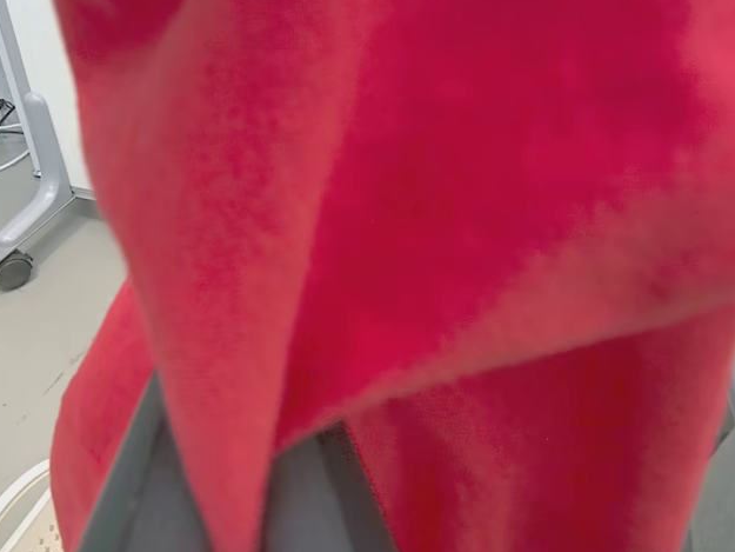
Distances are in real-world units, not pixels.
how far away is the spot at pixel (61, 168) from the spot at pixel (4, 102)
0.547 meters
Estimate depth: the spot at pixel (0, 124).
1.127 meters
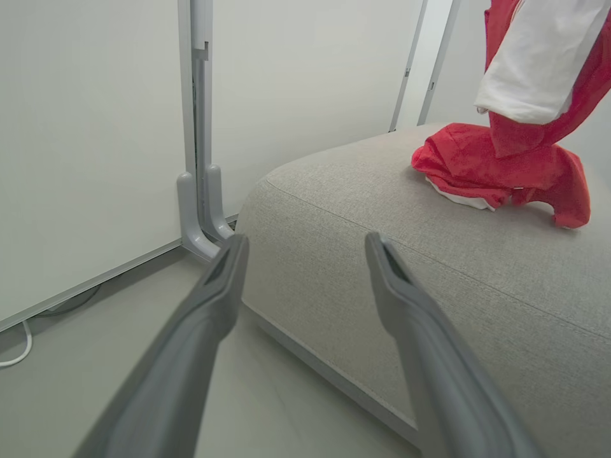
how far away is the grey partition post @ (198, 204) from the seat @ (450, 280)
0.614 meters
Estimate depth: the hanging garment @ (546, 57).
0.245 meters
